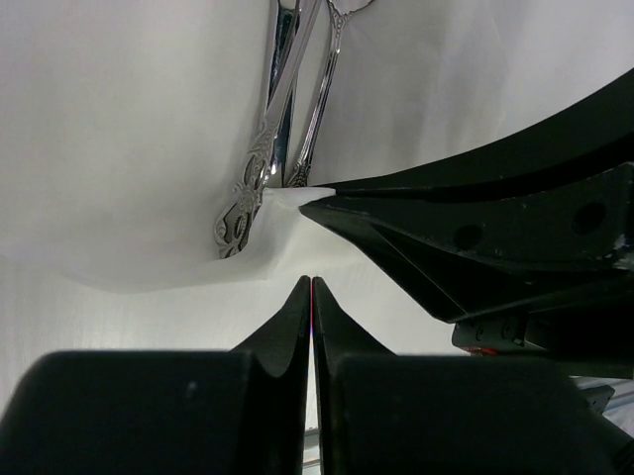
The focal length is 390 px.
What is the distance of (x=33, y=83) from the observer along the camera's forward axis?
11.8 cm

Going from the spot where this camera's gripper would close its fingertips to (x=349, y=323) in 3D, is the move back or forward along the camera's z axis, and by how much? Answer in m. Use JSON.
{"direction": "back", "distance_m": 0.050}

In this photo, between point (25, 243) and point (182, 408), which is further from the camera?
point (25, 243)

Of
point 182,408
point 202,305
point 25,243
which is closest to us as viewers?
point 182,408

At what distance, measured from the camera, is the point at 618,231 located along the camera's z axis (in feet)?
0.26

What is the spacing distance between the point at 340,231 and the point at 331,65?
0.07 m

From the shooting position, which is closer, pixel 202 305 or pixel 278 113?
pixel 278 113

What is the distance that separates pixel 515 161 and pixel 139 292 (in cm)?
14.7

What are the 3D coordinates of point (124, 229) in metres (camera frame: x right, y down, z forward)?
(-0.074, -0.004, 0.148)

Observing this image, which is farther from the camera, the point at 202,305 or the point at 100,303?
the point at 202,305

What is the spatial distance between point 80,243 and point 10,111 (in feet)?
0.16

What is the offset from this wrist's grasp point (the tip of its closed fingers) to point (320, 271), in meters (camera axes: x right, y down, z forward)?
(0.005, -0.002, 0.054)

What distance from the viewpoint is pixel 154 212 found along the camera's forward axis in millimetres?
150

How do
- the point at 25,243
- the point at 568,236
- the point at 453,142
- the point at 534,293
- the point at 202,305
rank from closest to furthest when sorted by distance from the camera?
1. the point at 568,236
2. the point at 534,293
3. the point at 25,243
4. the point at 202,305
5. the point at 453,142

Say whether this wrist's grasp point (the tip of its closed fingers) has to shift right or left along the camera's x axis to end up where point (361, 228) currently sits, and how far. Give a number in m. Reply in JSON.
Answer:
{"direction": "right", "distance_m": 0.020}

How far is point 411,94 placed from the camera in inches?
7.24

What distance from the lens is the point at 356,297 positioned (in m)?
0.22

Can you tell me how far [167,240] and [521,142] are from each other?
0.433 feet

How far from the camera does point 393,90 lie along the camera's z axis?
0.587 feet

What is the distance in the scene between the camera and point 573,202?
0.09 m

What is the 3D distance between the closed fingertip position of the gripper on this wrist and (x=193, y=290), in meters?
0.06

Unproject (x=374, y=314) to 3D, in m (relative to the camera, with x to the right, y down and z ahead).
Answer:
(0.035, 0.046, 0.238)

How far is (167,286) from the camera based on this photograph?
0.544ft

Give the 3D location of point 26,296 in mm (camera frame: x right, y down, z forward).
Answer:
(-107, 21, 141)

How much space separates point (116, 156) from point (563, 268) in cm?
14.1

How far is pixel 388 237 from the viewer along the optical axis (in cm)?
14.7
